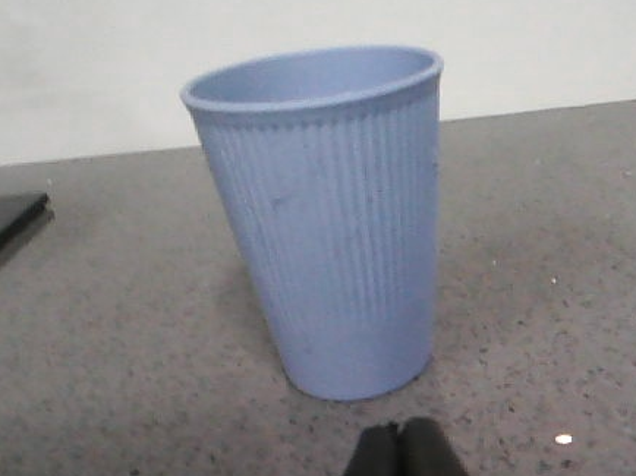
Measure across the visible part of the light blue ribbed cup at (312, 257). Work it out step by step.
Actual size ≈ 12.1 cm
Edge pixels: (312, 51), (312, 394)
Size in pixels = 394 - 51 = 343 px
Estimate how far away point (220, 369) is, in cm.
27.8
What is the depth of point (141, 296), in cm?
34.4
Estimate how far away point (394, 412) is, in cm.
24.4
